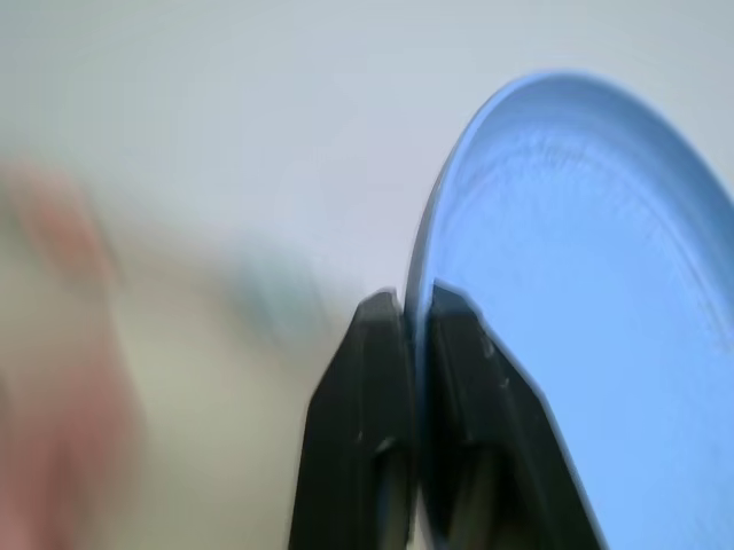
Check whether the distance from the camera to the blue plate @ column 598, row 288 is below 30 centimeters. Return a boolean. true
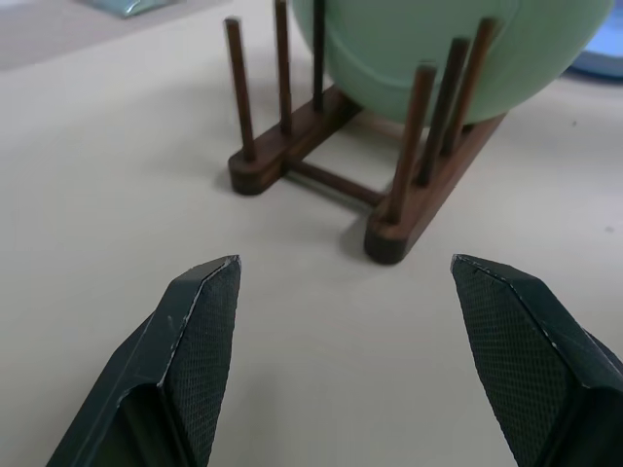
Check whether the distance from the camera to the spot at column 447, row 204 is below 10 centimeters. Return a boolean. false
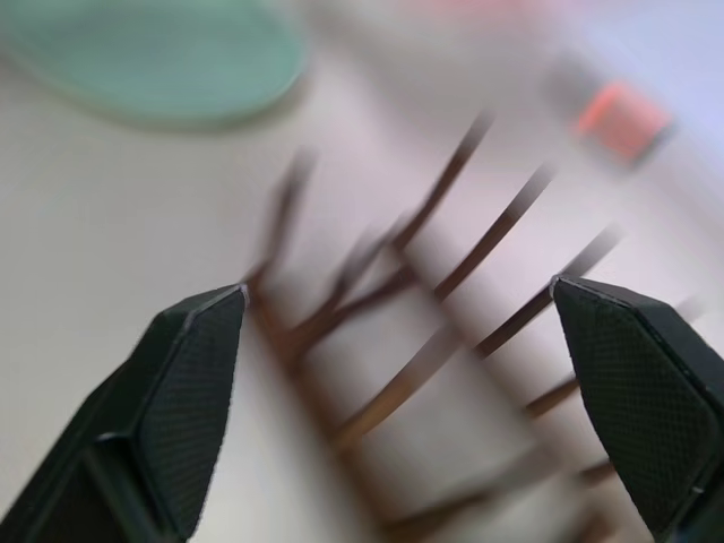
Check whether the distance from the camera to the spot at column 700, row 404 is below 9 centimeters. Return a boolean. true
